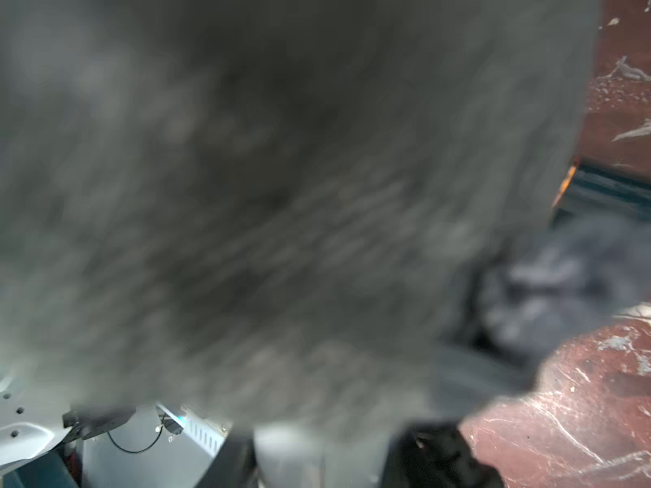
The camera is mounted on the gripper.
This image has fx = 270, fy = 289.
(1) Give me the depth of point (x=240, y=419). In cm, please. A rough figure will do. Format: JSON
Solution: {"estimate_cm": 5}
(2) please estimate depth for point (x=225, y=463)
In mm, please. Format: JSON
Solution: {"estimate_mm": 63}
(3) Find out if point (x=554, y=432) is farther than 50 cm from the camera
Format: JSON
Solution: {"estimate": false}
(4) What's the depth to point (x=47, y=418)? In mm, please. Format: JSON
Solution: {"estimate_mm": 262}
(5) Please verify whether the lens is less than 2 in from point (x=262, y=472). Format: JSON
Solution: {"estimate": false}
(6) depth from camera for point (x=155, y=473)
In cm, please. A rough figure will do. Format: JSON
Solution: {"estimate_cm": 46}
